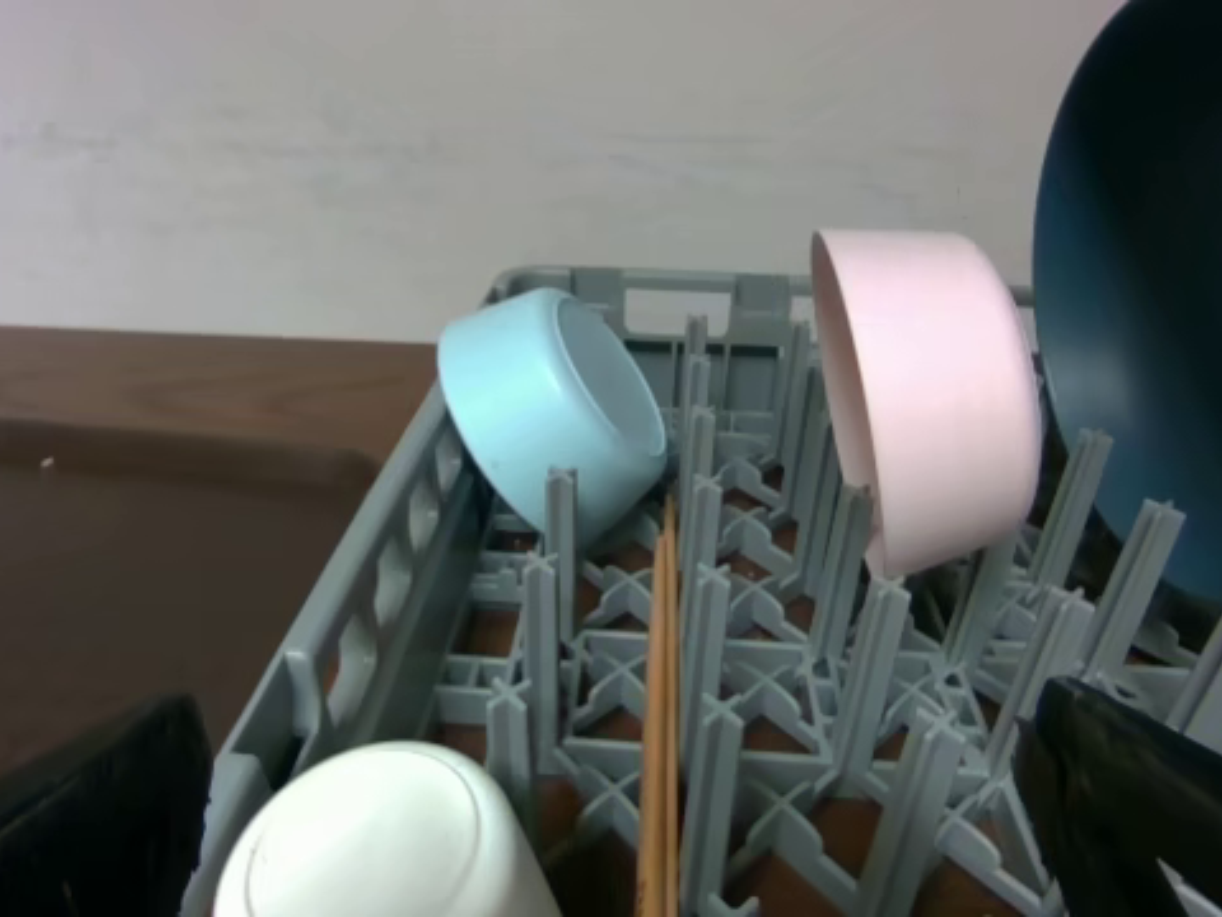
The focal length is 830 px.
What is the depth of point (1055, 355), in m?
0.366
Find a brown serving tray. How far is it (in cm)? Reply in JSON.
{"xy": [57, 571], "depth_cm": 38.6}
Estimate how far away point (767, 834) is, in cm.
25.7
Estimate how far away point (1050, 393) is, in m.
0.376
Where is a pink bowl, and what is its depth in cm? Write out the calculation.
Location: (927, 365)
Opposite edges: (902, 233), (962, 554)
Size in pixels = √((962 - 902)² + (554 - 233)²) = 327 px
True size ≈ 9.8 cm
Depth = focal length · true size / size in pixels = 830 · 9.8 / 327 = 24.9 cm
